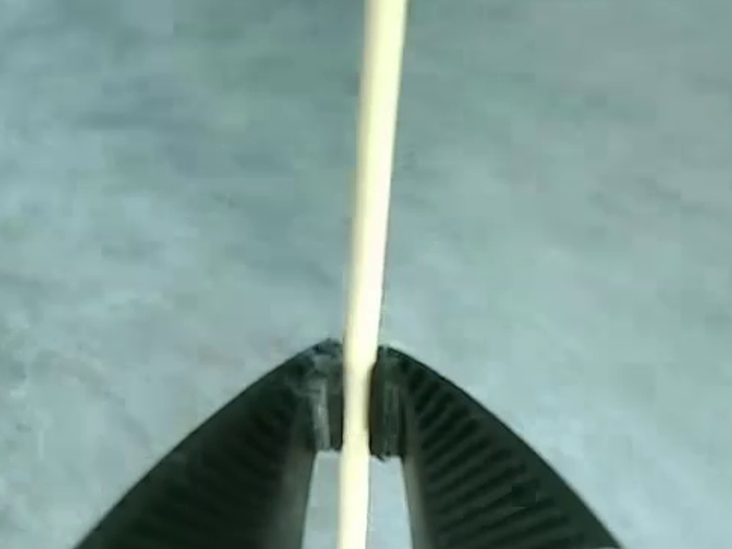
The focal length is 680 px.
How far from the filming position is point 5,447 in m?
0.156

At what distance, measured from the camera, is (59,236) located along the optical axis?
0.451ft

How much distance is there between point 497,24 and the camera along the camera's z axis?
0.412ft

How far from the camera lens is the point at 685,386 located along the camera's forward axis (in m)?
0.165

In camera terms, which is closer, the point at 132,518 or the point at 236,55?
the point at 132,518

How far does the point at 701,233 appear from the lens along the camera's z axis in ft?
0.485

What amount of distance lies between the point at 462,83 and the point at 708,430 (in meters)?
0.112

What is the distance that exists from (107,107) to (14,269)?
39 millimetres

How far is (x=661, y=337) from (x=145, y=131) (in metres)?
0.122

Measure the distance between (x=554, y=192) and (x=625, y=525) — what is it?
0.099m

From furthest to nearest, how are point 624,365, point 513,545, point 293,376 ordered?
1. point 624,365
2. point 293,376
3. point 513,545

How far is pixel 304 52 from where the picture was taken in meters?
0.126

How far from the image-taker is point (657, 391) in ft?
0.541

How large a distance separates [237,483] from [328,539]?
0.281 feet

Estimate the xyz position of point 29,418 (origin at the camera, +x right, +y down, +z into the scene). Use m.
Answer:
(-0.072, 0.031, 0.154)

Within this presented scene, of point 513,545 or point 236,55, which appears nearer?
point 513,545

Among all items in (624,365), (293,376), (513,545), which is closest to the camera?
(513,545)

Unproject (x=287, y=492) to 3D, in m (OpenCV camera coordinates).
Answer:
(-0.011, 0.030, 0.097)

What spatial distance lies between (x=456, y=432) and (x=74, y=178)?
8.6 cm

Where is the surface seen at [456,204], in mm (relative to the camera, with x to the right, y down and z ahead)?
(19, -15, 141)

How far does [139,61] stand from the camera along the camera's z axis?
12.4 cm

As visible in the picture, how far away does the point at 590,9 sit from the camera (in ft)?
0.410

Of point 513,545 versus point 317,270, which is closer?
point 513,545
